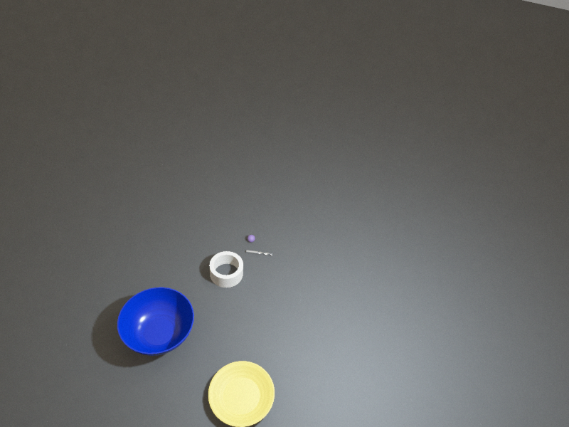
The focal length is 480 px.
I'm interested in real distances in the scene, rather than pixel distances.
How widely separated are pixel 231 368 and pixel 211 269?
0.30 m

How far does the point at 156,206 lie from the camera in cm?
163.6

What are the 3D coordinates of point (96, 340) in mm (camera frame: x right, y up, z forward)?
(-509, -344, 1298)

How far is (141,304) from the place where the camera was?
52.66 inches

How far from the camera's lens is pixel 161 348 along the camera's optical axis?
1.29 metres

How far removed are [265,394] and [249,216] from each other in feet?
2.02

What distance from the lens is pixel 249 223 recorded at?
1.62 meters

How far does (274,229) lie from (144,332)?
0.53 m

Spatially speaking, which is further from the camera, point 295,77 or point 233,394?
point 295,77

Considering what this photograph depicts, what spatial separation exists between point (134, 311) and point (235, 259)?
0.33 m

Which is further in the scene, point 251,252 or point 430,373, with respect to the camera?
point 251,252

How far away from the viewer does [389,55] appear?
2.44 meters

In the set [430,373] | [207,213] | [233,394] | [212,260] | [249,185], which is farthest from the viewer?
[249,185]

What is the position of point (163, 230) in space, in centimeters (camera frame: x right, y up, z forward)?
(-39.4, -5.7, 156.7)

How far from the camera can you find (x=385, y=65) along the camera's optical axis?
2.37 m

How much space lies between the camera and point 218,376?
1240 millimetres

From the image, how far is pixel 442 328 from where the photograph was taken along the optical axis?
4.628 feet
